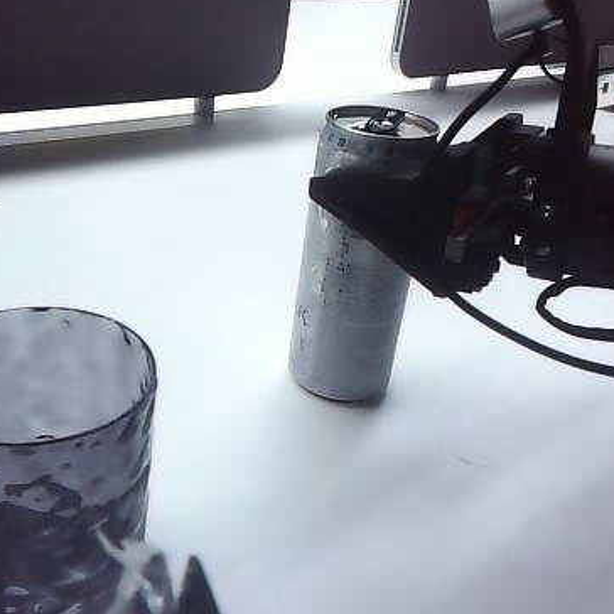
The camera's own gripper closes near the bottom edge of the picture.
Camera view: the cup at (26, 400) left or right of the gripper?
For the cup at (26, 400), it's left.
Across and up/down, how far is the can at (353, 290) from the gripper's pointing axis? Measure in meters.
The sideways and vertical offset from the gripper's axis to the can at (353, 290) is 0.059 m to the right and 0.105 m down.
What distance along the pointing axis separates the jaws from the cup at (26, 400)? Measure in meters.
0.162 m from the fingertips.
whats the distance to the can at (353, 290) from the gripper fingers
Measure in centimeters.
28.5 cm.
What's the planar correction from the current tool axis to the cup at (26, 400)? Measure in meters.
Move 0.074 m to the left and 0.097 m down.
